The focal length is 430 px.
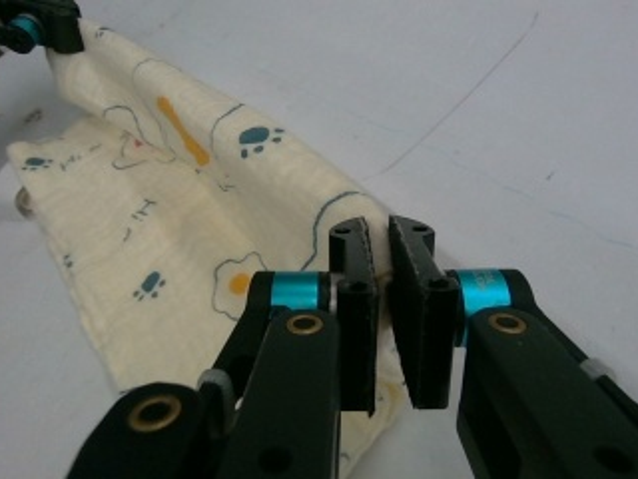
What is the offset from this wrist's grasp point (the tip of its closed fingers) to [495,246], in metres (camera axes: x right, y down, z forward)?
(0.050, -0.004, 0.039)

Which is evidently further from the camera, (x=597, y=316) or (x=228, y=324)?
(x=228, y=324)

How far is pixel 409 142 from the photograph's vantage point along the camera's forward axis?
0.629ft

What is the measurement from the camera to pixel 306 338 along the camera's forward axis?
0.07 m

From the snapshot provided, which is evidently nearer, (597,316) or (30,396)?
(597,316)

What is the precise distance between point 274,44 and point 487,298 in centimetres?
24.9

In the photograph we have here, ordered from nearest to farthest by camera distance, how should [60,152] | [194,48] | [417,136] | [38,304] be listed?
[417,136] < [38,304] < [60,152] < [194,48]

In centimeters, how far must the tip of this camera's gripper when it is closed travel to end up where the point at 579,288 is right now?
7.3

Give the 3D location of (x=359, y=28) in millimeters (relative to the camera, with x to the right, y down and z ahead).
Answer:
(24, -124, 253)

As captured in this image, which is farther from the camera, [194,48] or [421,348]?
[194,48]

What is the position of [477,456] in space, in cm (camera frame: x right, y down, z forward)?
(2.6, 3.5, 6.9)

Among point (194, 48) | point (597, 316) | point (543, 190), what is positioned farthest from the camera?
point (194, 48)

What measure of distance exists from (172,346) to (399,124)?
0.452 feet

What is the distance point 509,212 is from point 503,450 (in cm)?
11.2

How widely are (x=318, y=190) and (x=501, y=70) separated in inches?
4.71

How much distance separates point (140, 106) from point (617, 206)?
23.2 centimetres

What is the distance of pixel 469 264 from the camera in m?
0.15

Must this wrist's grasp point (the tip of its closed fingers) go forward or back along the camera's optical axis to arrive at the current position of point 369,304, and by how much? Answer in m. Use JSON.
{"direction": "back", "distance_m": 0.036}

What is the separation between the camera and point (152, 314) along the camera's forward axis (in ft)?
0.61

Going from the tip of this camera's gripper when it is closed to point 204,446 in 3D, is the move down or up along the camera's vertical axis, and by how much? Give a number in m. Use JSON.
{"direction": "down", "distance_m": 0.020}

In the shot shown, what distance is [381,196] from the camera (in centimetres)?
18.1

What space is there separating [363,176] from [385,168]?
0.033 feet

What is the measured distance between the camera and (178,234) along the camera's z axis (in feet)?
0.68

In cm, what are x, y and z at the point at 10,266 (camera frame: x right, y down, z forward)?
(-17.6, 1.5, 25.1)

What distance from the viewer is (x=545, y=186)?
0.16 meters

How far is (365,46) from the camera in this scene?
0.24 meters

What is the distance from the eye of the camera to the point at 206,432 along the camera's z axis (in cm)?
5.6
